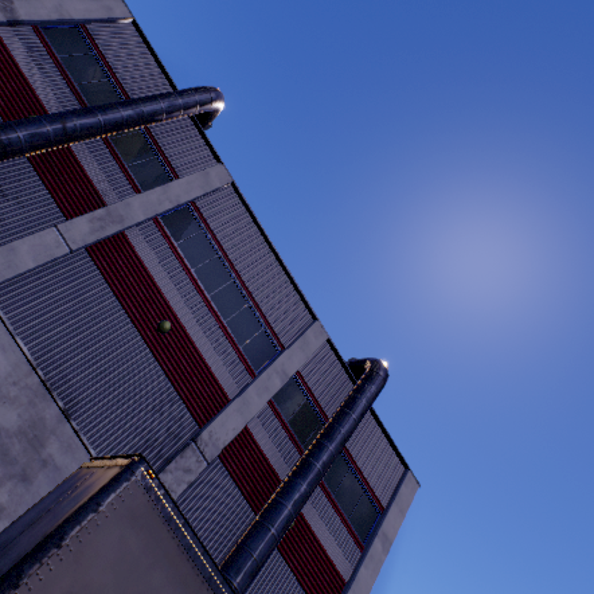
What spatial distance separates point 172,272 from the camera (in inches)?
605

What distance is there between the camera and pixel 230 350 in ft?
53.0

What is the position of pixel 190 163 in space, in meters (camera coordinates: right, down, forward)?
(-4.44, -5.55, 17.05)

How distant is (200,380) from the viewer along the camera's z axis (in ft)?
49.5

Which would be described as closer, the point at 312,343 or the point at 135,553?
the point at 135,553

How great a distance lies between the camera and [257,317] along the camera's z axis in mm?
17440

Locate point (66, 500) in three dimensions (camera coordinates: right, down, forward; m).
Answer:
(-3.25, 2.81, 6.27)

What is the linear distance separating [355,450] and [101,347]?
11310 mm

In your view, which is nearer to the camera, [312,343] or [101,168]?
[101,168]

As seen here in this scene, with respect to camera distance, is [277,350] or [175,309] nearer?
[175,309]

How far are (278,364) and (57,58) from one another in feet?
45.8

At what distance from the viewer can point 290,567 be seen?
15.7m

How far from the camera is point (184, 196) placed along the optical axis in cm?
1623

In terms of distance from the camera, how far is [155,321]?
14.5m

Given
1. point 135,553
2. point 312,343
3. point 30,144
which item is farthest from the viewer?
point 312,343

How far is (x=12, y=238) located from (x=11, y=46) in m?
6.97

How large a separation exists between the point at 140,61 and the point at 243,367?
1315 cm

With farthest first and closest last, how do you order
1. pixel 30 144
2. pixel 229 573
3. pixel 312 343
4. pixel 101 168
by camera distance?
pixel 312 343
pixel 101 168
pixel 229 573
pixel 30 144

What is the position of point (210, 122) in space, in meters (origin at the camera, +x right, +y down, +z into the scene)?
(-3.90, -7.77, 18.24)

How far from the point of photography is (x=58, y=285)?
41.8ft

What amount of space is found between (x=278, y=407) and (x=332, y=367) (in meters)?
3.50

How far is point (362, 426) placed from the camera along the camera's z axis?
19603 mm

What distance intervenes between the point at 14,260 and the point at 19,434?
4.71 metres
